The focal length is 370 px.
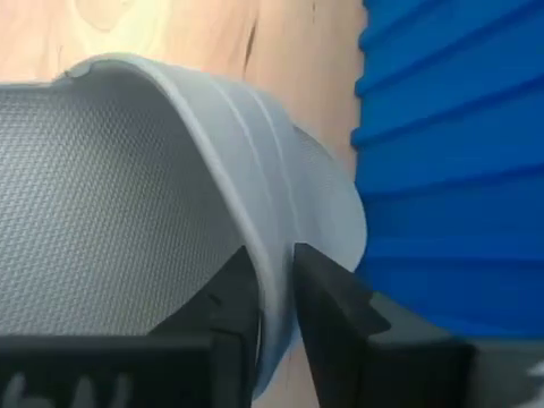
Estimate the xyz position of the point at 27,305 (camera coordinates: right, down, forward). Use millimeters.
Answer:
(-84, 35, 119)

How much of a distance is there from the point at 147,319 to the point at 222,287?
3.10 inches

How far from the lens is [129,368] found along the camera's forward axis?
0.033m

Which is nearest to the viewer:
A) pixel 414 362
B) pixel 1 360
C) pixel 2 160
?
pixel 1 360

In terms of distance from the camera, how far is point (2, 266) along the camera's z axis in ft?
0.385

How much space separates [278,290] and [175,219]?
0.245 ft

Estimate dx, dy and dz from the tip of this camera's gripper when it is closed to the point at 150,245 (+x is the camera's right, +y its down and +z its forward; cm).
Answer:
(-5.0, -0.1, 3.2)

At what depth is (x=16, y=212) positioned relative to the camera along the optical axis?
0.400ft

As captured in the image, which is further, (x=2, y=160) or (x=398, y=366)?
(x=2, y=160)

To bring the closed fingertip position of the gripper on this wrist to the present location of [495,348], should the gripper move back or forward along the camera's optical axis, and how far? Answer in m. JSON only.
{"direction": "back", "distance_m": 0.070}

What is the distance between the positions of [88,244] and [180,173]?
44 mm

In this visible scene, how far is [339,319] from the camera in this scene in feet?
0.233

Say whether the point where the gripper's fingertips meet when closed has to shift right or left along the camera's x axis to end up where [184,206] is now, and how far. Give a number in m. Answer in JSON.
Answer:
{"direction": "left", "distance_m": 0.039}

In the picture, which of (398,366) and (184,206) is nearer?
(398,366)

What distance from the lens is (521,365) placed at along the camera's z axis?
1.47 inches

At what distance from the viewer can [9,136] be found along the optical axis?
0.124m

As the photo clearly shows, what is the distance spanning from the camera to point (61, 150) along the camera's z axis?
0.133 metres

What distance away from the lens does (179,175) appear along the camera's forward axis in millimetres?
148

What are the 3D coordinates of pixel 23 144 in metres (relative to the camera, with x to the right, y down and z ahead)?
(-0.091, -0.022, 0.126)

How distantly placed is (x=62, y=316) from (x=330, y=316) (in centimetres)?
10.0

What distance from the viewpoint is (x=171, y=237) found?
0.477ft

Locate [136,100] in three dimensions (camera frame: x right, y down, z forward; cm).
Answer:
(-5.2, -4.0, 13.6)

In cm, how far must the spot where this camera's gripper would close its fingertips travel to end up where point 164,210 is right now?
6.1

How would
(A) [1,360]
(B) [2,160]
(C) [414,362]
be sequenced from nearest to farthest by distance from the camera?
(A) [1,360]
(C) [414,362]
(B) [2,160]

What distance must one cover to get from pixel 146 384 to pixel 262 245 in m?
0.055

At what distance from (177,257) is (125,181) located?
1.45 inches

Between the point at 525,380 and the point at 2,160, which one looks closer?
the point at 525,380
